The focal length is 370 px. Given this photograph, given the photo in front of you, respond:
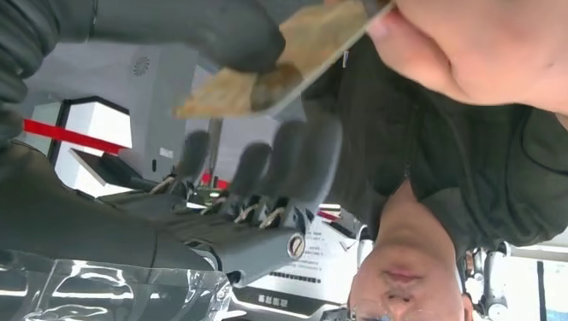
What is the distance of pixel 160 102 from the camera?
141.0cm

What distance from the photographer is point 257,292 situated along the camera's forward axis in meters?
7.289

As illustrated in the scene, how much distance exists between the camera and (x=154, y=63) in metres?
1.430

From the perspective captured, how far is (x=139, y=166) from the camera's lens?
1304 millimetres

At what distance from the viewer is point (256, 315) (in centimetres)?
689.3

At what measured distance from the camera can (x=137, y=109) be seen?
1.407m

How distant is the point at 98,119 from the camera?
3.191 metres

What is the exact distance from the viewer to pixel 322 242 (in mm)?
6775

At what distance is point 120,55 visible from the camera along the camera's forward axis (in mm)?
2421

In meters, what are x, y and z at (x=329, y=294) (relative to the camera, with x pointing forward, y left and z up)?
(6.426, -0.784, -2.323)
